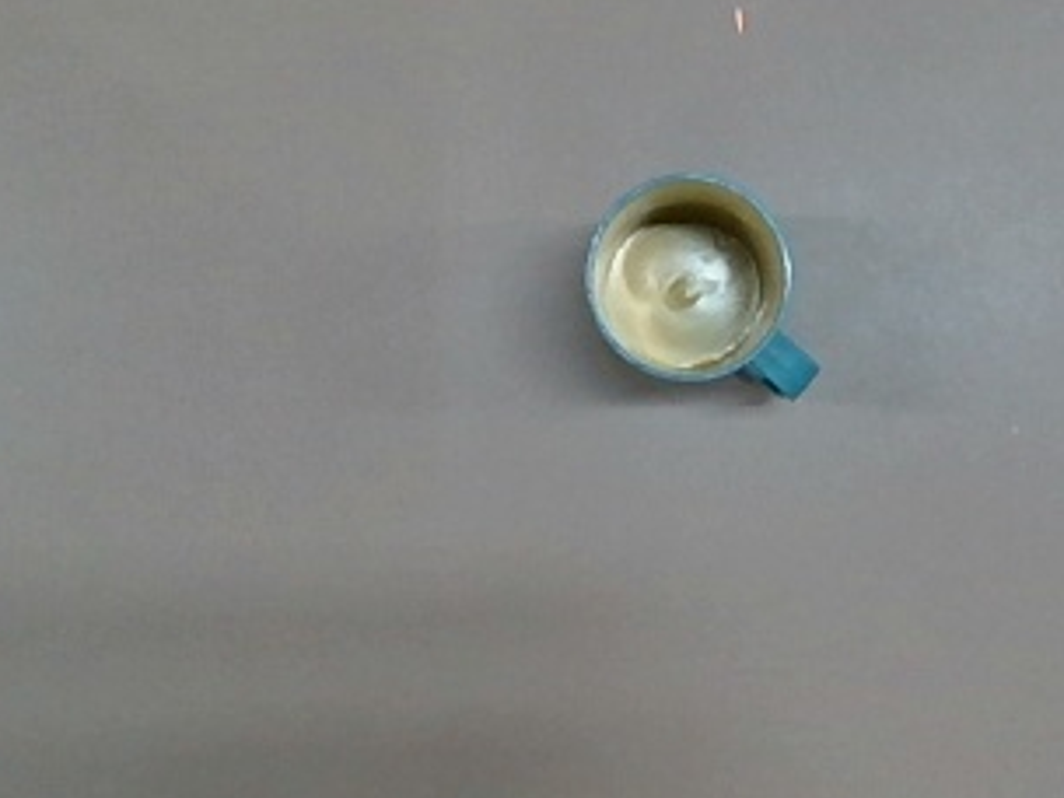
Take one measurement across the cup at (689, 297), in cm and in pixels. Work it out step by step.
Physical size ≈ 8.8 cm
Edges: (597, 321), (790, 271)
Size in the image = √((790 - 597)² + (321 - 271)²) = 199 px
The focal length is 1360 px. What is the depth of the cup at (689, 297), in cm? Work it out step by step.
Depth = focal length × physical size / size in the image = 1360 × 8.8 / 199 = 60.1 cm
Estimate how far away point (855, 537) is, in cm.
63.5
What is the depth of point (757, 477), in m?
0.64
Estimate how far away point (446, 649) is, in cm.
63.4
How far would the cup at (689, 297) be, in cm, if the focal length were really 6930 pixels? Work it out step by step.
Depth = focal length × physical size / size in the image = 6930 × 8.8 / 199 = 306.5 cm
